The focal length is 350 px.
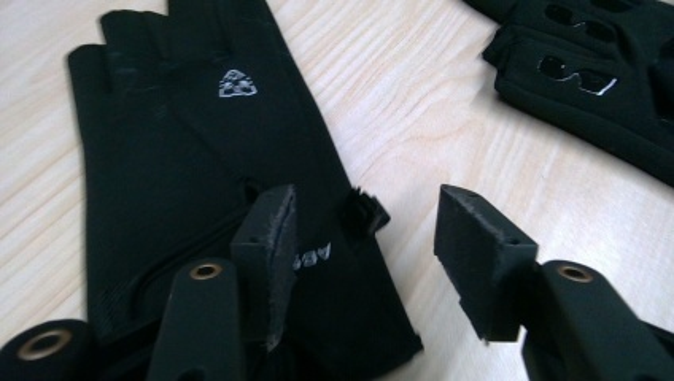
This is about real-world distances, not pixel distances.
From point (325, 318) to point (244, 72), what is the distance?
103 mm

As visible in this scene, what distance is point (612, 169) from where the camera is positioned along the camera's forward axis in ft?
0.455

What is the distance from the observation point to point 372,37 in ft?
0.573

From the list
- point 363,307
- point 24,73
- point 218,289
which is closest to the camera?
point 218,289

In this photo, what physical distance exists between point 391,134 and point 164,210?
3.66 inches

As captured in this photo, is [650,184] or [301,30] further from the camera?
[301,30]

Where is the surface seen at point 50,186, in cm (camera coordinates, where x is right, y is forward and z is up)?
(-11.9, 14.2, 0.2)

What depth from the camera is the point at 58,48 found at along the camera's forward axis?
6.97 inches

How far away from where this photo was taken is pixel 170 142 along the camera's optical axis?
0.124 meters

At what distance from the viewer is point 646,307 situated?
11.6 cm

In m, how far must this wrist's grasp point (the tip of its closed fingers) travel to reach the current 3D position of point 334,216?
0.014

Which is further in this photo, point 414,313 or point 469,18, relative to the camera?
point 469,18

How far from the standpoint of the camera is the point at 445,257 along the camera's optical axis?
0.314 ft

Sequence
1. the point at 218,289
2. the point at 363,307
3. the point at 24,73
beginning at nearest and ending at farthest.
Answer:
the point at 218,289
the point at 363,307
the point at 24,73

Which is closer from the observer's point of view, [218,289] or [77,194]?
[218,289]

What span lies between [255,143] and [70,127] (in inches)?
3.67

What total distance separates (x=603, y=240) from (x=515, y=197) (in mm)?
33

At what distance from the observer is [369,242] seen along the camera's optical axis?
11.7cm

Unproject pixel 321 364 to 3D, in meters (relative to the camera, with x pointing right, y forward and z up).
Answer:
(-0.004, 0.094, -0.047)

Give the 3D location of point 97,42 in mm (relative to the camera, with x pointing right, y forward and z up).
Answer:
(-125, 179, 78)

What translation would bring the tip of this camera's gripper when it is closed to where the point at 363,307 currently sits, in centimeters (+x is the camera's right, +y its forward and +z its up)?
(-0.2, -0.9, -2.8)

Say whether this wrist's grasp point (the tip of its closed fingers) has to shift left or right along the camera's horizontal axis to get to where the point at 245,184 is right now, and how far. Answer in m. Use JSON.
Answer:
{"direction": "left", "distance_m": 0.042}

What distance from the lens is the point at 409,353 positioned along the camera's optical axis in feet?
0.315

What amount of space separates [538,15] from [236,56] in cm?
13.8

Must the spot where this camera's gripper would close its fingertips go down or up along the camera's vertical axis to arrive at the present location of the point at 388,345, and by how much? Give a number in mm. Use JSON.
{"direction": "down", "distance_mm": 36}

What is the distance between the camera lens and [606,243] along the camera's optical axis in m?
0.125

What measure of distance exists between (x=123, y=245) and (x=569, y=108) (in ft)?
0.559
